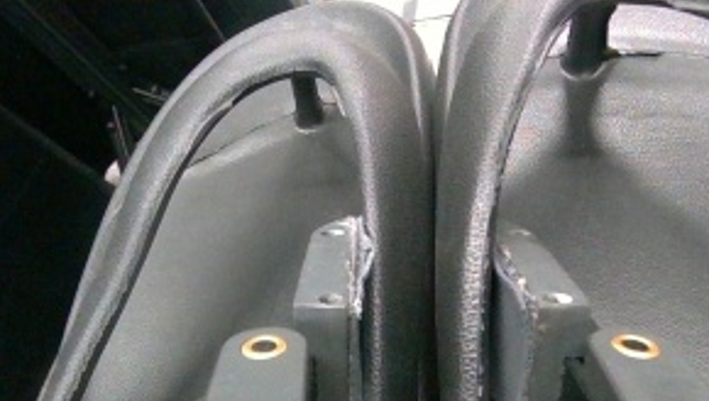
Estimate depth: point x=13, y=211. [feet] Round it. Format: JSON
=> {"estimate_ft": 4}
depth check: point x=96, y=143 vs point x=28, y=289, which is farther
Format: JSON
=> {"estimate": "point x=96, y=143"}
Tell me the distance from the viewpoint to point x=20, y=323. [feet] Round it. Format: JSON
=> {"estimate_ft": 4}
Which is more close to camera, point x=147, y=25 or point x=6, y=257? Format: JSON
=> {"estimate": "point x=6, y=257"}
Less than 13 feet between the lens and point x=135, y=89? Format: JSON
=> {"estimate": true}
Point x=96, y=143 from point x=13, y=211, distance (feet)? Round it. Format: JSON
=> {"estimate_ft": 1}
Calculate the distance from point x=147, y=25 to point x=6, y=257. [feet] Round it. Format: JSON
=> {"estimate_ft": 2}
